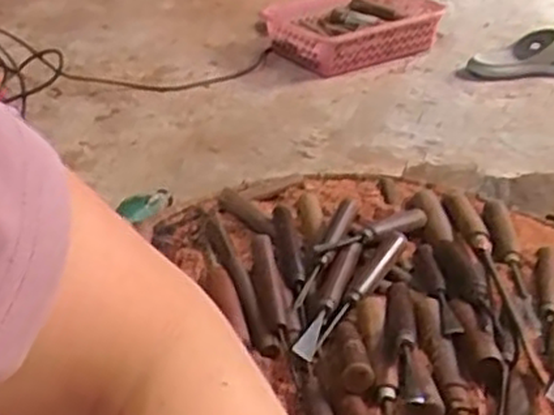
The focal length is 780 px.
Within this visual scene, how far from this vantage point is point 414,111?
1432mm

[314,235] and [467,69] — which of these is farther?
[467,69]

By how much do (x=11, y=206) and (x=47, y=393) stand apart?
0.066 metres

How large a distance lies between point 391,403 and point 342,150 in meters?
0.631

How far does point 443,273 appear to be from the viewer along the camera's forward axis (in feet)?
2.655

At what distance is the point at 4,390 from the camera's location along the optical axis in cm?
23.2

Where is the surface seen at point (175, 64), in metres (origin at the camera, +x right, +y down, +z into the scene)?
(-0.192, -0.271, 1.475)

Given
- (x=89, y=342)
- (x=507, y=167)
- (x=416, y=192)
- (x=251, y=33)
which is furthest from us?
(x=251, y=33)

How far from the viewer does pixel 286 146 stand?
1.245 meters

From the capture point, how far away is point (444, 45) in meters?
1.929

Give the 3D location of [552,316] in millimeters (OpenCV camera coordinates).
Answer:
(258, 102, 735)

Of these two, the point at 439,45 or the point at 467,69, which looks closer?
the point at 467,69

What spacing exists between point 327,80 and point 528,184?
61.7cm

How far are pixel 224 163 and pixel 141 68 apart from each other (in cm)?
39.5

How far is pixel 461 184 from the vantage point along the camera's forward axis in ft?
3.359

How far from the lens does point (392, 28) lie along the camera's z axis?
168.1 cm

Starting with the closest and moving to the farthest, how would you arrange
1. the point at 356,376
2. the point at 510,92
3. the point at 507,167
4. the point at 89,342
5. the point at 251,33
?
the point at 89,342, the point at 356,376, the point at 507,167, the point at 510,92, the point at 251,33

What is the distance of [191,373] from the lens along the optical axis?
233mm

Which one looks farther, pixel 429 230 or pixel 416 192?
pixel 416 192

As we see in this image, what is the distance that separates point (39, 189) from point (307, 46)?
4.467 ft

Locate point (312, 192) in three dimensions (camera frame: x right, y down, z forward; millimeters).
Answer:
(43, -18, 940)

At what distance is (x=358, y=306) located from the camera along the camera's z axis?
0.724 m

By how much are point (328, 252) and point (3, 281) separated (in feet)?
1.977
